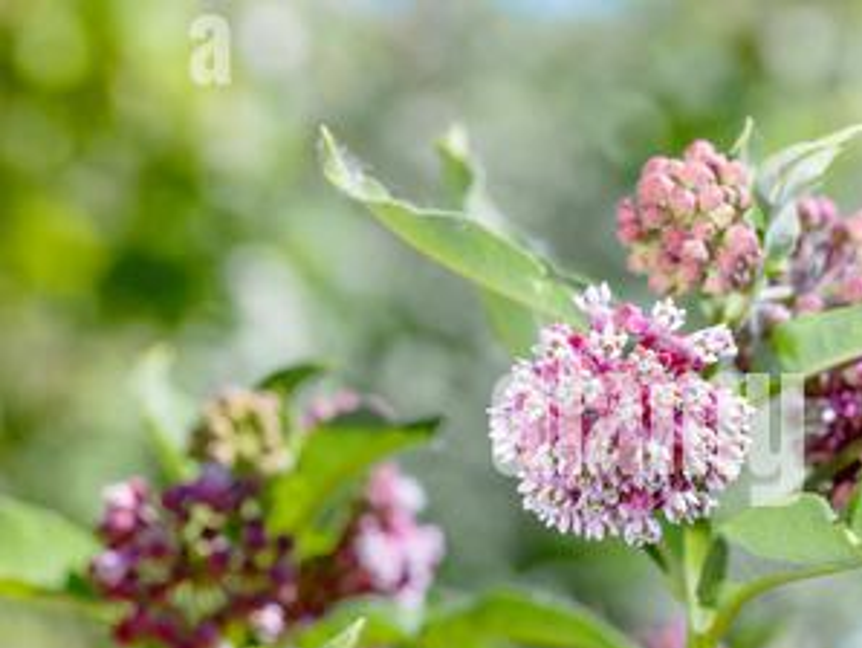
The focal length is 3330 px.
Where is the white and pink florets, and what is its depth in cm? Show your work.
Location: (620, 423)
Edge pixels: (498, 461), (733, 391)
Span in pixels = √((733 − 498)² + (461 − 391)²) = 245 px
Physical span ≈ 6.4 cm
Distance = focal length × physical span ÷ span in pixels = 3330 × 6.4 ÷ 245 = 87.0 cm
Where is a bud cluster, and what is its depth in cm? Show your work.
Location: (235, 551)
Edge pixels: (91, 571), (423, 504)
Span in pixels = √((423 − 91)² + (571 − 504)²) = 339 px
Physical span ≈ 11.9 cm
Distance = focal length × physical span ÷ span in pixels = 3330 × 11.9 ÷ 339 = 116.9 cm
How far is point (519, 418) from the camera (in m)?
0.88
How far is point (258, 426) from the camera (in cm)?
118.7
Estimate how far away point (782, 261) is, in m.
0.94
